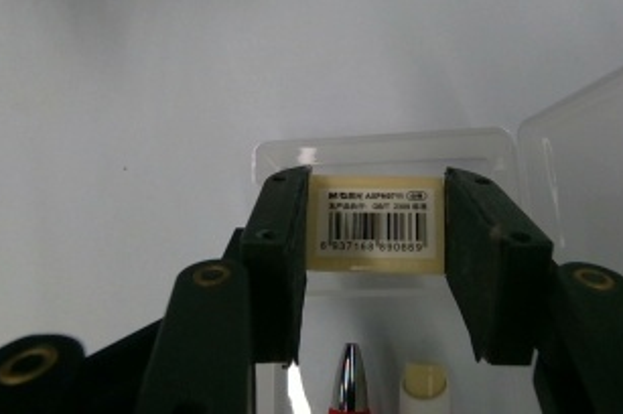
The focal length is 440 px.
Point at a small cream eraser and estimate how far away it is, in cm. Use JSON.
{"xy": [376, 224], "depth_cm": 8.5}
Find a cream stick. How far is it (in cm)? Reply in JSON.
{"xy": [425, 384], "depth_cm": 11.2}
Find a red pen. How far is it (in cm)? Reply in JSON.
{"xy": [352, 378], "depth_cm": 11.9}
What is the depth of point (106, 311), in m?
0.143
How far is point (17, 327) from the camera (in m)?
0.146
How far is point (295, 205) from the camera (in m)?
0.081
